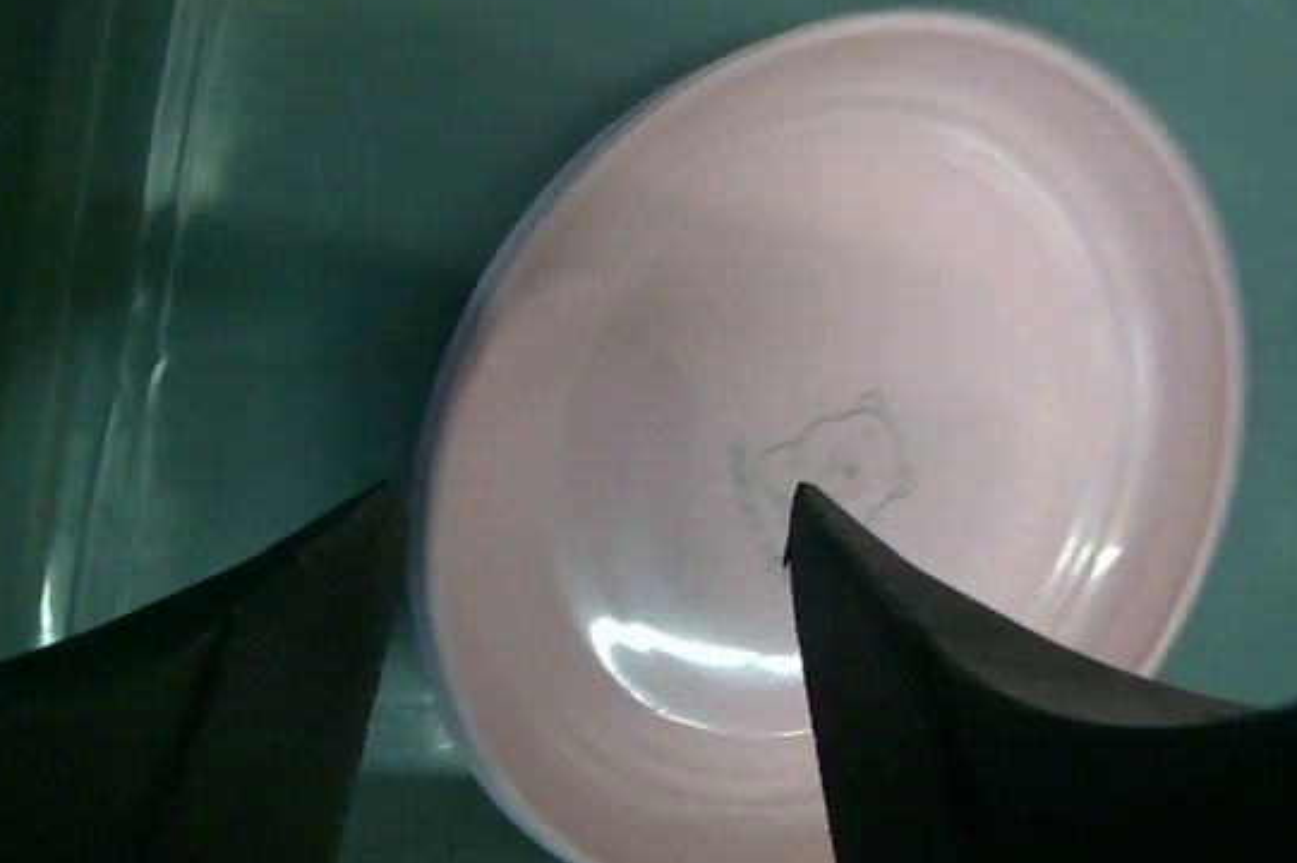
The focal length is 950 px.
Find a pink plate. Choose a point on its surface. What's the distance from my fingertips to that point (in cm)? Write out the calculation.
Where the fingertips would meet: at (592, 497), depth ≈ 14.9 cm
Pink plate: at (900, 264), depth ≈ 21.0 cm
Ahead = object depth - fingertip depth = 21.0 - 14.9 = 6.1 cm
Right of the fingertips ≈ 6.6 cm
Down from the fingertips ≈ -4.5 cm
Distance = √(ahead² + right² + down²) = √(6.1² + 6.6² + (-4.5)²) = 10.1 cm
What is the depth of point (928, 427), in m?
0.225
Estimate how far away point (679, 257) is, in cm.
19.0
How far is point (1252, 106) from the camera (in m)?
0.269
